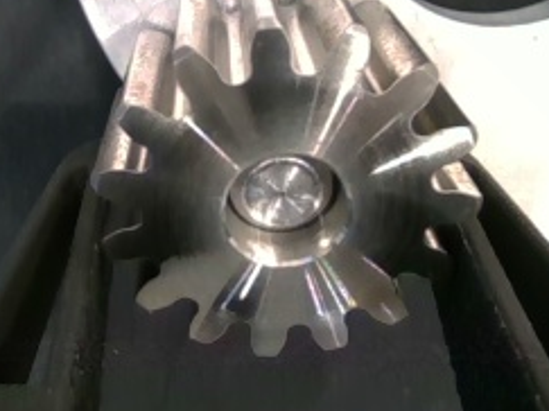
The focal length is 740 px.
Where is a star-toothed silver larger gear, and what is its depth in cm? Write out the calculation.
Location: (283, 154)
Edges: (129, 71), (436, 266)
Apparent size = sqrt((436 - 129)**2 + (266 - 71)**2) = 364 px
Actual size ~ 4.8 cm
Distance = focal length * actual size / apparent size = 740 * 4.8 / 364 = 9.8 cm
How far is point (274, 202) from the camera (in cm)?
9.6
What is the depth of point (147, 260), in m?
0.10
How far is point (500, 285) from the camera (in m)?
0.09
